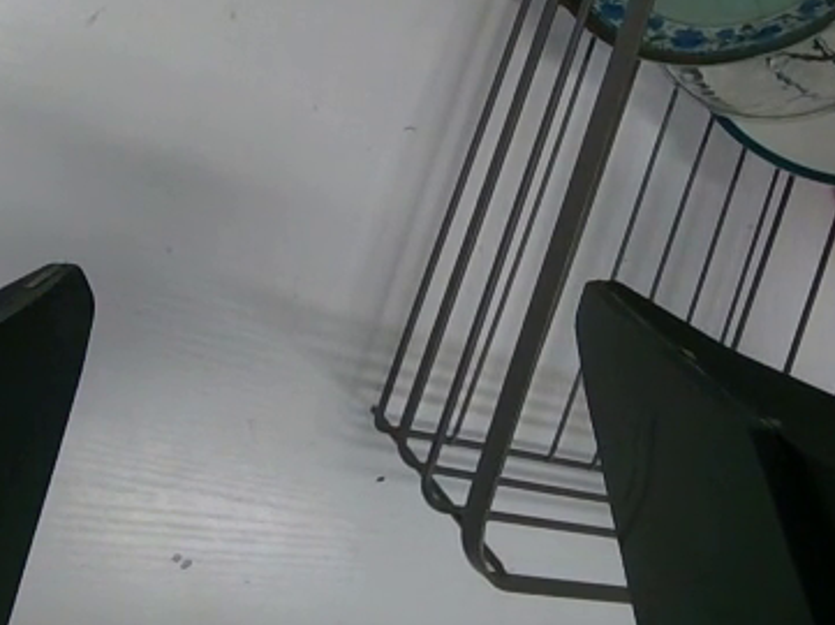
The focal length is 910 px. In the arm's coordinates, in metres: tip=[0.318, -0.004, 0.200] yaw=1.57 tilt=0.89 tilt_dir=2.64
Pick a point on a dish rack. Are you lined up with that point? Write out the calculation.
Dish rack: at (671, 209)
Going straight down, the gripper lands at: (62, 172)
Offset right in the picture ≈ 0.302 m
Offset up in the picture ≈ -0.034 m
Picture right, in the arm's axes = (cos(yaw), sin(yaw)) = (cos(1.57), sin(1.57)) = (0.001, 1.000)
Picture up, in the arm's axes = (-sin(yaw), cos(yaw)) = (-1.000, 0.001)
Move = offset right × picture right + offset up × picture up = 0.302 × (0.001, 1.000) + (-0.034) × (-1.000, 0.001) = (0.034, 0.302) m
New position = tip + move = (0.318, -0.004) + (0.034, 0.302) = (0.352, 0.298) m
Length of the move = √(0.034² + 0.302²) = 0.304 m
Lined up (within 0.02 m)? 0.304 ≥ 0.02, so no
